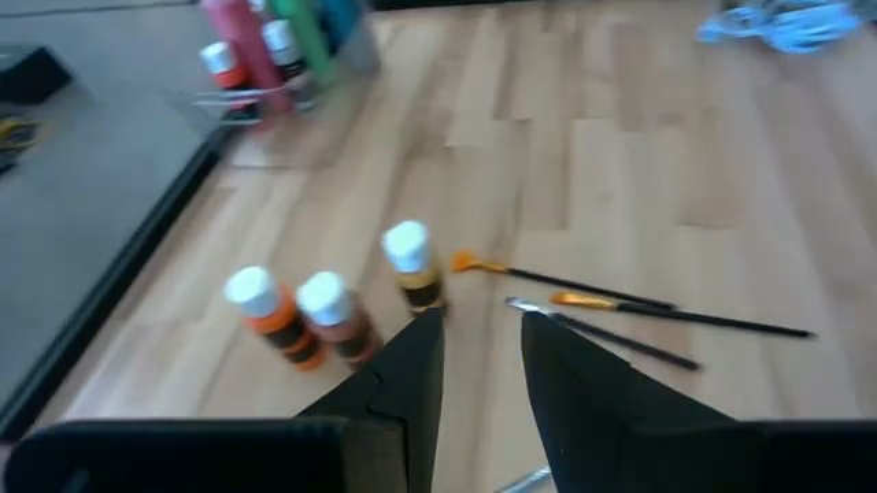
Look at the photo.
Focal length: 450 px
How far must I translate sideways so my jaws align with the brushes at [644, 311]? Report lengths in millimeters.
Answer:
139 mm to the right
how much further does the gripper need to advance to be level with the brushes at [644, 311]
Report lengths in millimeters.
Answer:
Around 197 mm
